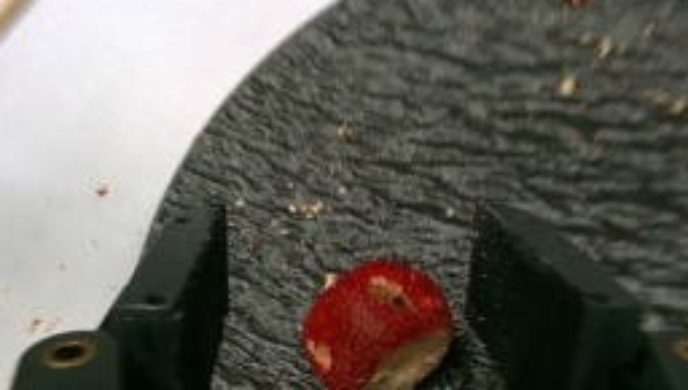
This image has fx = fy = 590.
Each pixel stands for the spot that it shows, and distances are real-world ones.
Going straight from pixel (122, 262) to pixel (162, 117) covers 62 millimeters.
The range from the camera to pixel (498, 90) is 161 millimeters.
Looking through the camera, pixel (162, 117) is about 228 millimeters away.
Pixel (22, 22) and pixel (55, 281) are 182 millimeters apart.
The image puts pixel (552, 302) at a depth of 76 millimeters.
